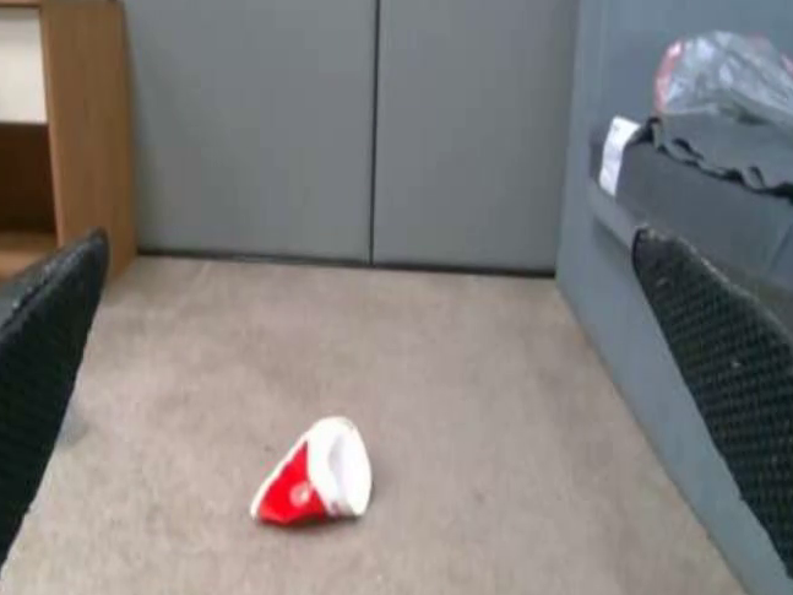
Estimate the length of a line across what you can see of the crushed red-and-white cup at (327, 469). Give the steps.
True size: about 12.4 cm
Edges: (266, 477), (370, 464)
Size in the image = sqrt((370 - 266)^2 + (477 - 464)^2) = 105 px
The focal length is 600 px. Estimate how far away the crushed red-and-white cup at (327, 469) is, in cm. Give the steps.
Distance = focal length * true size / size in the image = 600 * 12.4 / 105 = 70.9 cm
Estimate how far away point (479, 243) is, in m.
1.32
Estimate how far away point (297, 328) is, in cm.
108.7
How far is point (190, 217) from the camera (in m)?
1.38
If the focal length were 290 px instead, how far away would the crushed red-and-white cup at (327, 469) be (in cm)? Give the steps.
Distance = focal length * true size / size in the image = 290 * 12.4 / 105 = 34.2 cm
